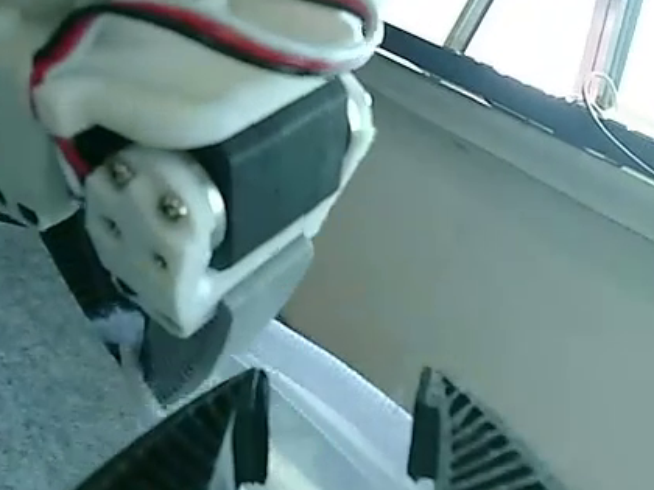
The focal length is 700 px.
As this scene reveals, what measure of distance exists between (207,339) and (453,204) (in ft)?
1.444

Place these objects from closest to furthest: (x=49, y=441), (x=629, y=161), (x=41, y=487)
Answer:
1. (x=41, y=487)
2. (x=49, y=441)
3. (x=629, y=161)

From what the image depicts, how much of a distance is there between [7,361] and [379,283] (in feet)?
0.999

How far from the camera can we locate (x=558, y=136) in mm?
476

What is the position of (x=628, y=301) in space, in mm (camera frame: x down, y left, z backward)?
(36, -194, -456)

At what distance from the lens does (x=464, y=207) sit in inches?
21.89

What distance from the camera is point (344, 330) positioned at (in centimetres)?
62.8

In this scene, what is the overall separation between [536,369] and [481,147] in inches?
6.63

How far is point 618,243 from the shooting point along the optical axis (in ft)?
1.524

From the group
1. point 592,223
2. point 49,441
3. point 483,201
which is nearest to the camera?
point 49,441

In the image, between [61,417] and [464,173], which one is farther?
[464,173]

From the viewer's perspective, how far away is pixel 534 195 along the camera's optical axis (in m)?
0.513

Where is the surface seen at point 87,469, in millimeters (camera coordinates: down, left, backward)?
(119, 126, -369)

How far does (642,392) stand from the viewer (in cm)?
44.2

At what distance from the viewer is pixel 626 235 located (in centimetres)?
46.2

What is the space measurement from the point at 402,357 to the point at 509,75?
236mm

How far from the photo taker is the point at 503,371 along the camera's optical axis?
0.512m

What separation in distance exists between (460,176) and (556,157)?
0.321 feet

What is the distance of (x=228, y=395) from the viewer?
117 millimetres

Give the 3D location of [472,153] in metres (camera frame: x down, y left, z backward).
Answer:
(-0.073, -0.115, -0.558)

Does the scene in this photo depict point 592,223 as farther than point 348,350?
No

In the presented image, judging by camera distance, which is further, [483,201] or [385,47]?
[385,47]

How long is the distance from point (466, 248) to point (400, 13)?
29.5 cm
